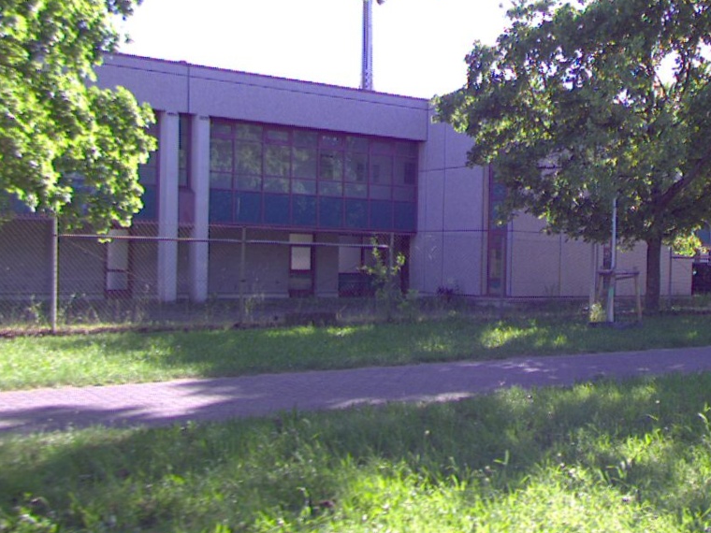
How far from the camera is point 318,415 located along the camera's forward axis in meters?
7.23

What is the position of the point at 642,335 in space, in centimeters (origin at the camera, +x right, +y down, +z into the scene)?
(463, 107, 1450)

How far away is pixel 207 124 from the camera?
33.0 meters

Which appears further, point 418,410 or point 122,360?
point 122,360

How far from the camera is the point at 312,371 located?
1025cm

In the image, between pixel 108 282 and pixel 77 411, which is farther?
pixel 108 282

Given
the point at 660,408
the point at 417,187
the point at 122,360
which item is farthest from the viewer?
the point at 417,187

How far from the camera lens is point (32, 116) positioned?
42.1 ft

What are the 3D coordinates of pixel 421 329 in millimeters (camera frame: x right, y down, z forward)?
(1116, 996, 15291)

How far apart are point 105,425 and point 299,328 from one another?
26.8 ft

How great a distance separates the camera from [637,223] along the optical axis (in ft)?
73.5

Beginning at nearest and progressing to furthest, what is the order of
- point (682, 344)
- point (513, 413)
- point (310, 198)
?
point (513, 413)
point (682, 344)
point (310, 198)

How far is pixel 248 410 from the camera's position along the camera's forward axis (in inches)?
290

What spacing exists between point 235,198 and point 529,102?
43.1 feet

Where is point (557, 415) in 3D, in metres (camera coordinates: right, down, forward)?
(1.67, 1.18, 7.50)

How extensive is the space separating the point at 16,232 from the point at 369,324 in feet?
67.0

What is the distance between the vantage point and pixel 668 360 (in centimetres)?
1210

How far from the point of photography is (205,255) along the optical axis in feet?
108

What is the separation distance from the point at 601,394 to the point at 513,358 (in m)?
3.33

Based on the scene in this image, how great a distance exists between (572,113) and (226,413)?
17043mm

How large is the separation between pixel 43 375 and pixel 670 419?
5.90m

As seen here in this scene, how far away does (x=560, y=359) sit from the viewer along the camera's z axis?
11.8m

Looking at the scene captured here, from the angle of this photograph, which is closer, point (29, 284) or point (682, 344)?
point (682, 344)
